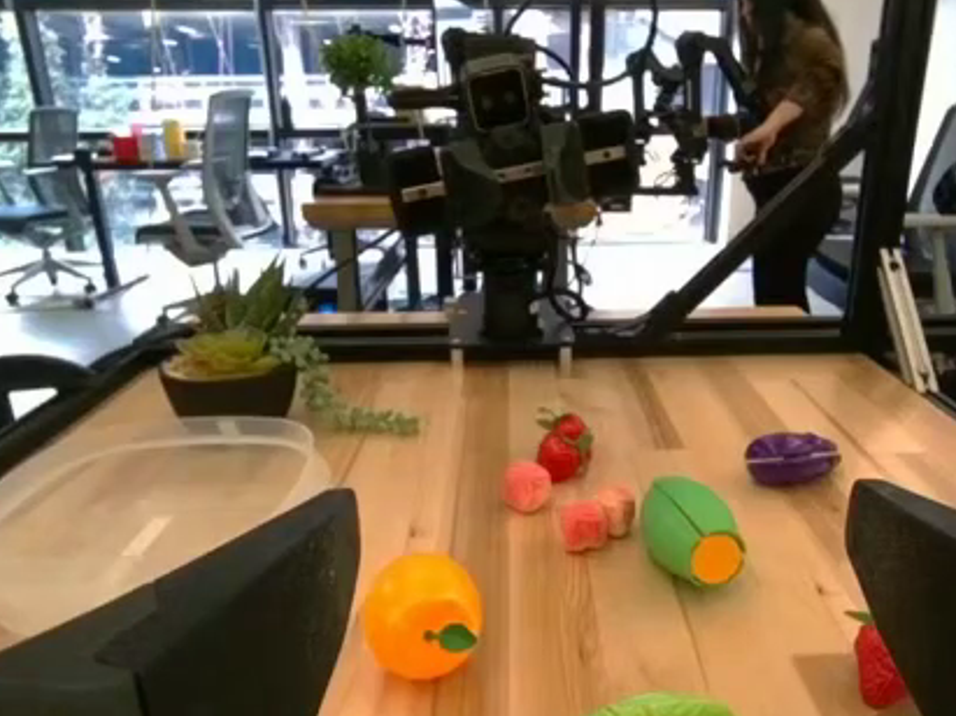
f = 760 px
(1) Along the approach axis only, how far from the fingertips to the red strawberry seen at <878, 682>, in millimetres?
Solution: About 159 millimetres
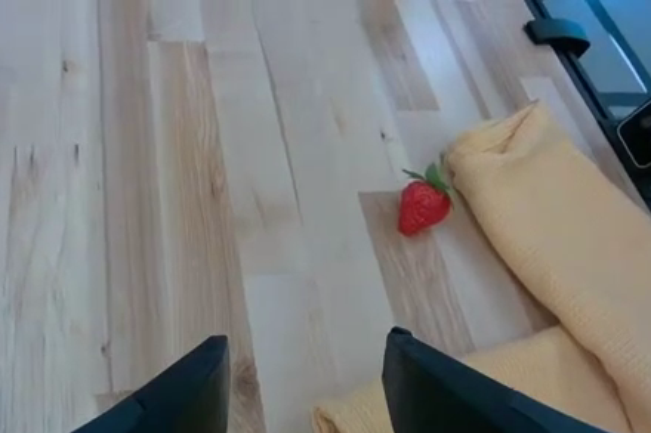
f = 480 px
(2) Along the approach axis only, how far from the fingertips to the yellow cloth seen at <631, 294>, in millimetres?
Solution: About 178 millimetres
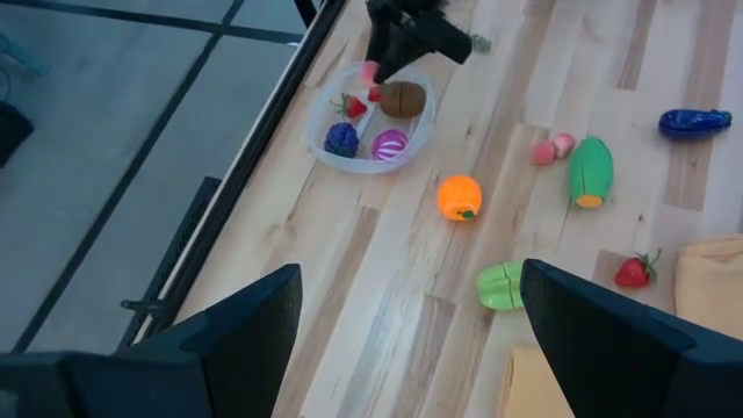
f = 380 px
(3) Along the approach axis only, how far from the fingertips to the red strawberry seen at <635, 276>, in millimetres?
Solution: About 245 millimetres
